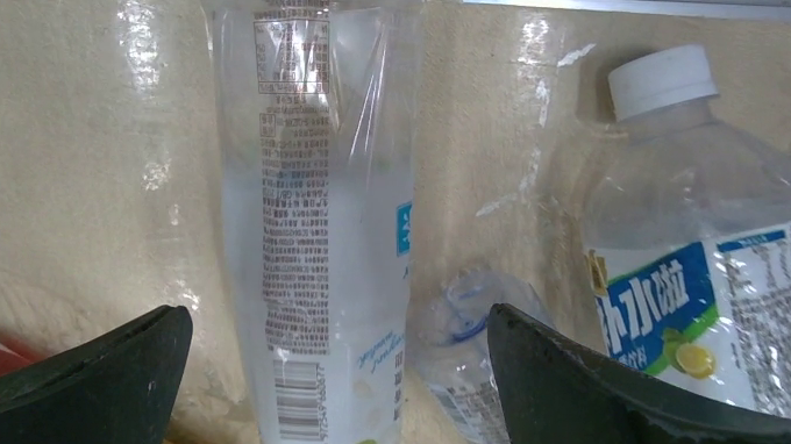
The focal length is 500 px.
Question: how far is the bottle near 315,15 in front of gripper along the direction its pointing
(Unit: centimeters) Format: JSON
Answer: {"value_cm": 4.4}

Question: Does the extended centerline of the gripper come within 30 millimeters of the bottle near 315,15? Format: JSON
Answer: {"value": false}

